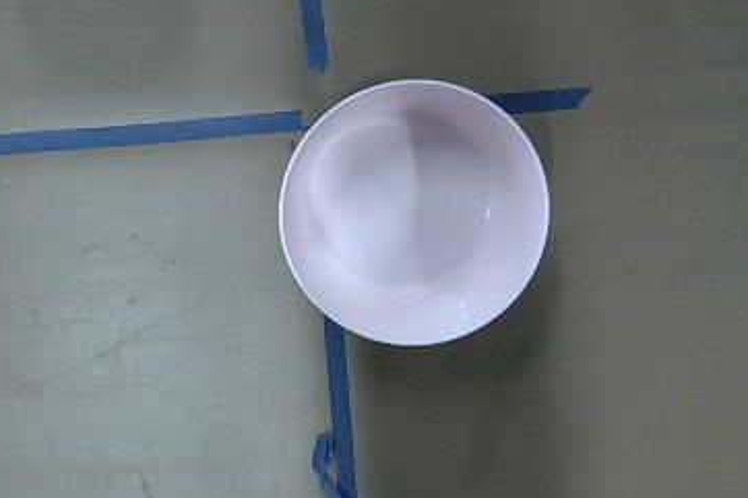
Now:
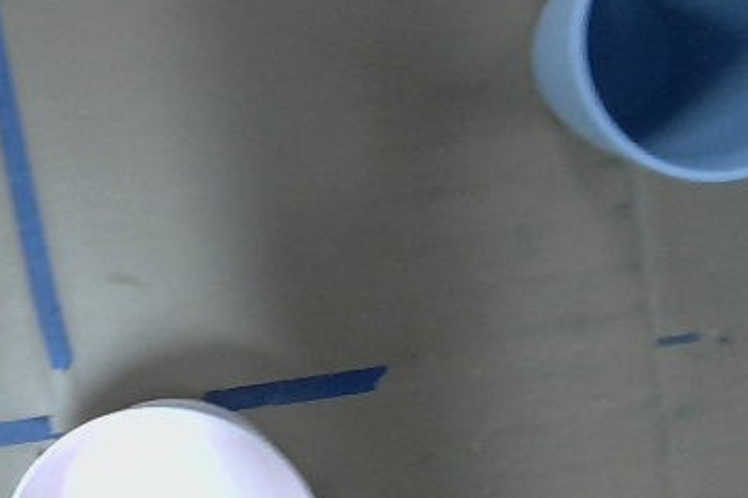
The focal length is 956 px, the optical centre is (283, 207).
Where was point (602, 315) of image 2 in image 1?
out of view
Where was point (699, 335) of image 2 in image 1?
out of view
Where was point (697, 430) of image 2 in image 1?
out of view
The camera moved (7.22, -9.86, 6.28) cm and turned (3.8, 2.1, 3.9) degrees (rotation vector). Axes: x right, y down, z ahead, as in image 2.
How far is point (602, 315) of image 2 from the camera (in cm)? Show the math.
Match in image 1: out of view, so can't triangulate
Depth by eye: about 38.8 cm
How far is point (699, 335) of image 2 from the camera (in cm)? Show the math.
Match in image 1: out of view, so can't triangulate
Depth by eye: about 38.9 cm
